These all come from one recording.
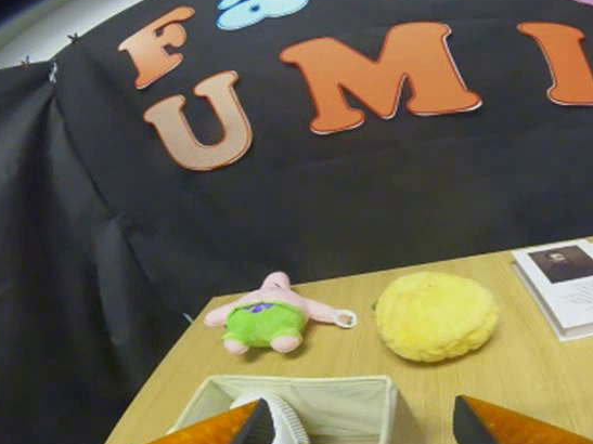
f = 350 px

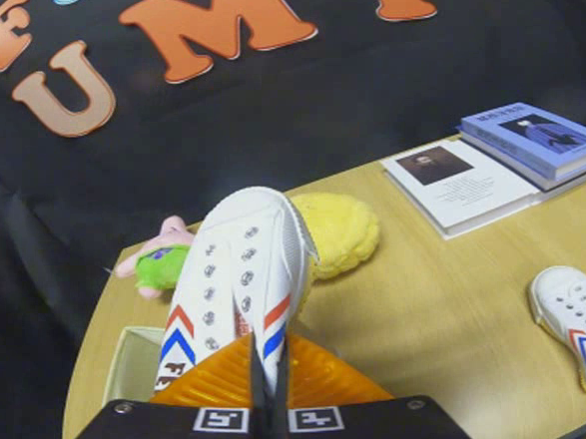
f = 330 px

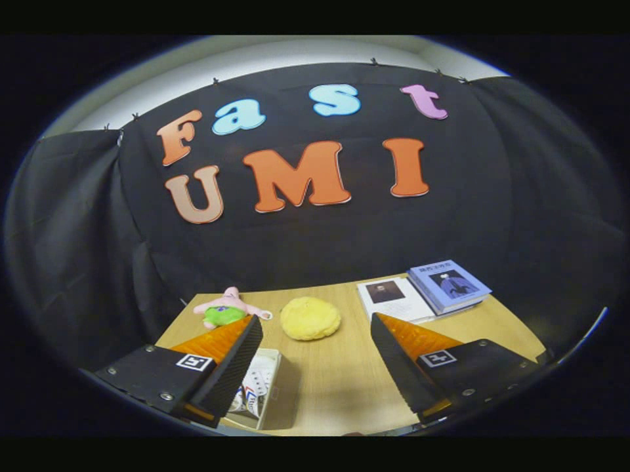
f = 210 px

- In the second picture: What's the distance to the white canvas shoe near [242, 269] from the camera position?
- Approximately 16.3 cm
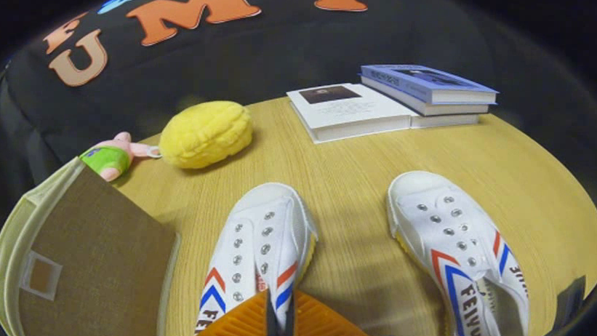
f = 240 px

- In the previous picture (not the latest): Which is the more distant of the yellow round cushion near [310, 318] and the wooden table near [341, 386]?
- The yellow round cushion
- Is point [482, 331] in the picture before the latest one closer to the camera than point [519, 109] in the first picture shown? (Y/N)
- Y
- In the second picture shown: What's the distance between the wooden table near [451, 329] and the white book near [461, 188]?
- Approximately 27.1 cm
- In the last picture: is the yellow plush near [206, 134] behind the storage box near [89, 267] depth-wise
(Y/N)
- Y
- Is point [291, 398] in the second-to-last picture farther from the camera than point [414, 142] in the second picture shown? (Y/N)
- N
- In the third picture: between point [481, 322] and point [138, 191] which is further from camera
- Point [138, 191]
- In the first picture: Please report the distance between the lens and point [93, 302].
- Approximately 94.2 cm
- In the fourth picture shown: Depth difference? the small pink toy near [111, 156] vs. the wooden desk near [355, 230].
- Approximately 16.5 cm
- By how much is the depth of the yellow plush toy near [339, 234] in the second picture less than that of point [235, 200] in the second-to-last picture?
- 38.7 cm
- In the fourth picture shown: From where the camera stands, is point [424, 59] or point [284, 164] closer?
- Point [284, 164]
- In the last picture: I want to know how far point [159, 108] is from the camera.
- Approximately 68.0 cm
